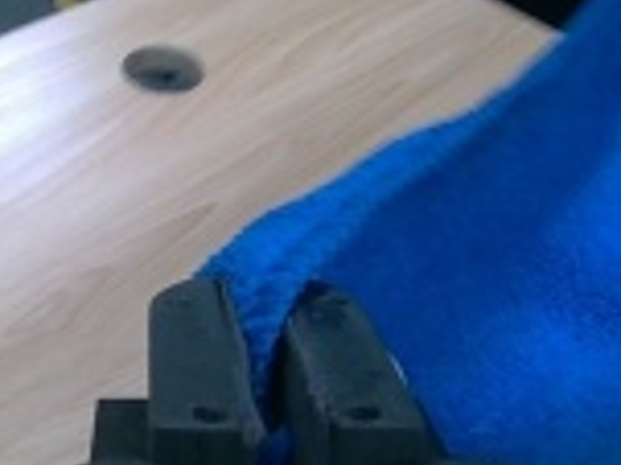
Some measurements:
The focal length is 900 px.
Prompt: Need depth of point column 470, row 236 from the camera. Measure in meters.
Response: 0.163 m.

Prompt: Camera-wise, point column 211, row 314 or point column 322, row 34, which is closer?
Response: Point column 211, row 314 is closer.

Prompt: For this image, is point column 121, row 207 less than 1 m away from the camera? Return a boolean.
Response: true

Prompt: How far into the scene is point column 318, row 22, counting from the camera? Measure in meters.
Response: 0.609 m, roughly.

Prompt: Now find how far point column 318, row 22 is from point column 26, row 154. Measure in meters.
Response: Estimated: 0.235 m.

